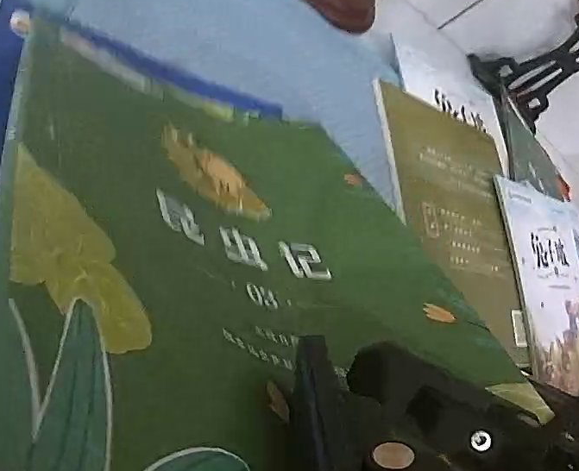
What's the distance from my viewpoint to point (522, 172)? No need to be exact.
0.53 m
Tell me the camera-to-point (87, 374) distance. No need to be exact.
0.09 m
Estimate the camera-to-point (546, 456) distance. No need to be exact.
0.10 m
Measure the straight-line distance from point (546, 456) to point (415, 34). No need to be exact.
0.52 m
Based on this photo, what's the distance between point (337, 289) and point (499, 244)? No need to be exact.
0.30 m
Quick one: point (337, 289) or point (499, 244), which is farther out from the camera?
point (499, 244)
